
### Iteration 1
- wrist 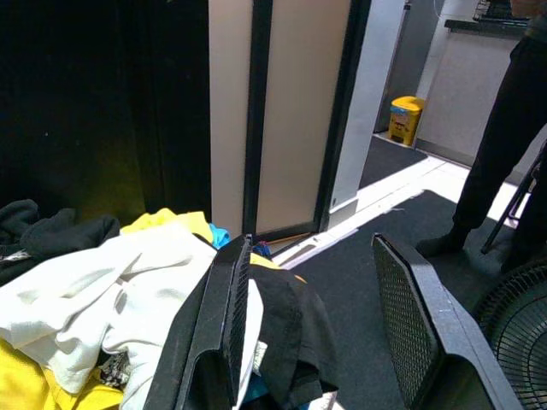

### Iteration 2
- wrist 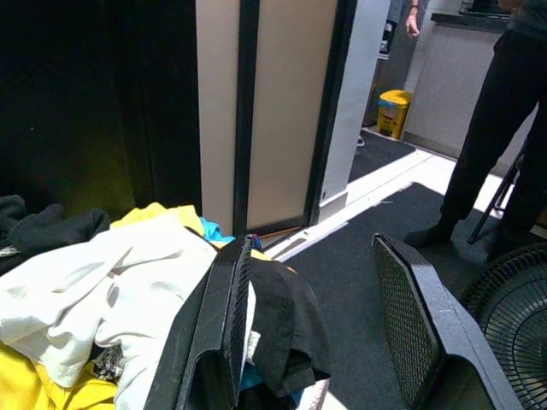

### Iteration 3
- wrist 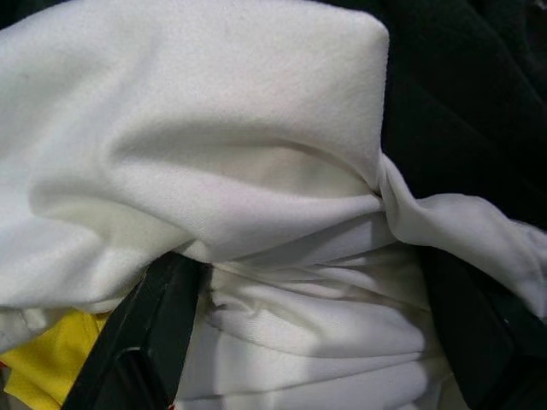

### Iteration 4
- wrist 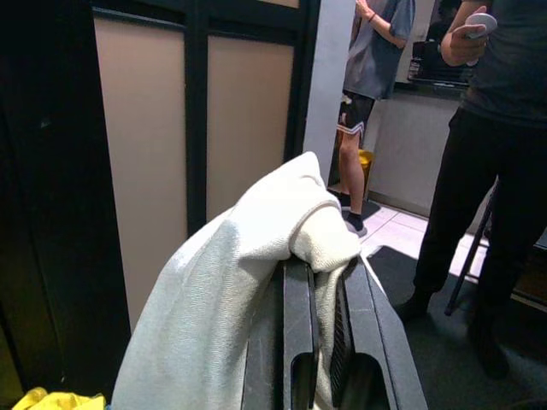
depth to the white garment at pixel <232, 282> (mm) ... 78
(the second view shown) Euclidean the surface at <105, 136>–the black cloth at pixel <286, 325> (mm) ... 330
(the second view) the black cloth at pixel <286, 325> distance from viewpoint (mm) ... 299
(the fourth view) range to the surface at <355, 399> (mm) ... 71
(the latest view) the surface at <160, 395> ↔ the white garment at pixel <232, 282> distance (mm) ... 45
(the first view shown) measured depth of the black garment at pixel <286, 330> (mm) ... 293
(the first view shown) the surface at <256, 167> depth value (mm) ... 1066
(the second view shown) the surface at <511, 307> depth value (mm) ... 510
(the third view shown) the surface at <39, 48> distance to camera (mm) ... 69
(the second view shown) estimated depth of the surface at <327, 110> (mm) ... 1138
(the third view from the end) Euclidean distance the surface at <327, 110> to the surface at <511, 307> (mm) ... 794
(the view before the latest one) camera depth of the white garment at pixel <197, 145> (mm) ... 65
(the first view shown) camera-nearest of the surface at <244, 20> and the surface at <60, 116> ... surface at <60, 116>
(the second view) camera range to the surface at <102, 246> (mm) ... 291
